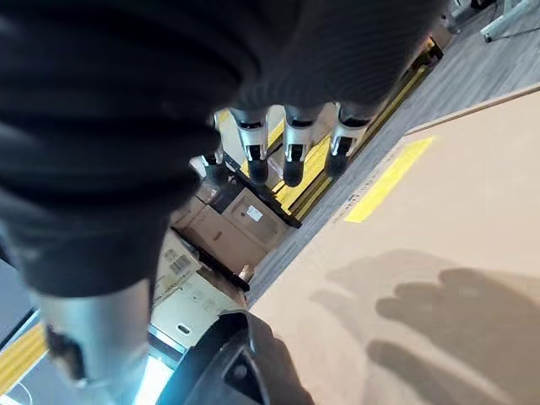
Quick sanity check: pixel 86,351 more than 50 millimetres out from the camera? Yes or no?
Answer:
Yes.
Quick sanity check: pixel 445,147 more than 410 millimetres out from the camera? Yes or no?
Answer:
No.
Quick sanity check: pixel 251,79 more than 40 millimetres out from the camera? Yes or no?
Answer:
Yes.
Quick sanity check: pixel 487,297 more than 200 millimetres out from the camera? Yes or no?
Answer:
No.
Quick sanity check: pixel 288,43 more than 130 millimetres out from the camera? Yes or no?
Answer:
No.
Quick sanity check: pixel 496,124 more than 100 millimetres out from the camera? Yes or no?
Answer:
Yes.
